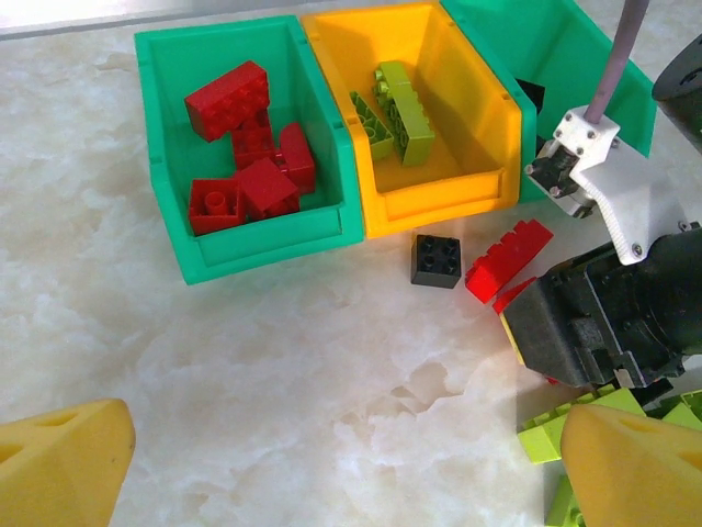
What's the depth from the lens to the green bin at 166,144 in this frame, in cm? 26.3 cm.
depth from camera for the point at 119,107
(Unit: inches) 14.8 in.
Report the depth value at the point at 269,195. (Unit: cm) 29.8 cm.
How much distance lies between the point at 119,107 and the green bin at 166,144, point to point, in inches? 6.2 in.
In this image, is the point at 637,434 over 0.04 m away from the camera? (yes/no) Yes.
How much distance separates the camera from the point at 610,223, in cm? 19.8 cm.
